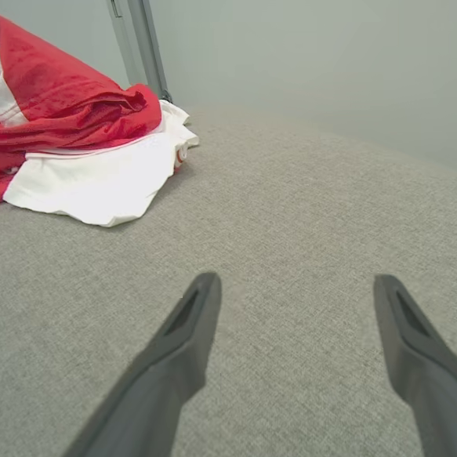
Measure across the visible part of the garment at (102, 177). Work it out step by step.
Actual span ≈ 17.0 cm
Edge pixels: (25, 208), (197, 140)
Apparent span = sqrt((197 - 25)^2 + (208 - 140)^2) = 185 px
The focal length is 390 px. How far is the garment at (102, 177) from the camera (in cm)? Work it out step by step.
Depth = focal length * actual span / apparent span = 390 * 17.0 / 185 = 35.8 cm
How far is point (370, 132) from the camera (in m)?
0.717
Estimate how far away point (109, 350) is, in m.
0.205
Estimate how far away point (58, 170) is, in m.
0.336
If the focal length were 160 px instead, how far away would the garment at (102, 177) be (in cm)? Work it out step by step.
Depth = focal length * actual span / apparent span = 160 * 17.0 / 185 = 14.7 cm
